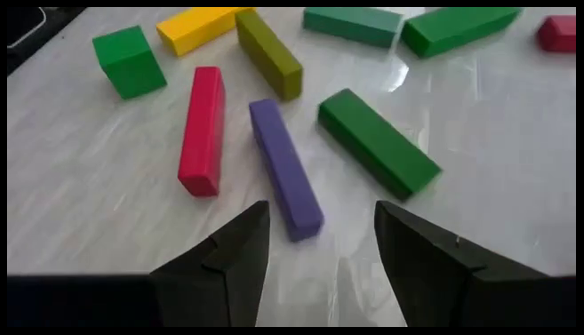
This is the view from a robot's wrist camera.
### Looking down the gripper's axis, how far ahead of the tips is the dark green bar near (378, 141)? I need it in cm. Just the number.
6.1

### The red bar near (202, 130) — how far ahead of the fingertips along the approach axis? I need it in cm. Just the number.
5.5

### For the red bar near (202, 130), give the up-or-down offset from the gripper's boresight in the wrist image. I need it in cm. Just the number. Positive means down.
-2.0

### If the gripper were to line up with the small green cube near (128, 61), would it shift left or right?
left

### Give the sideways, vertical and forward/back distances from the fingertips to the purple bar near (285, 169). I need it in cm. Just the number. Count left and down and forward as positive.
1.4, -0.5, 3.9

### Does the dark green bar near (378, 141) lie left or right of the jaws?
right

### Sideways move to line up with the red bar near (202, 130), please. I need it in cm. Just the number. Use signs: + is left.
5.8

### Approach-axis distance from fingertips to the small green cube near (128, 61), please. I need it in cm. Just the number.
9.7

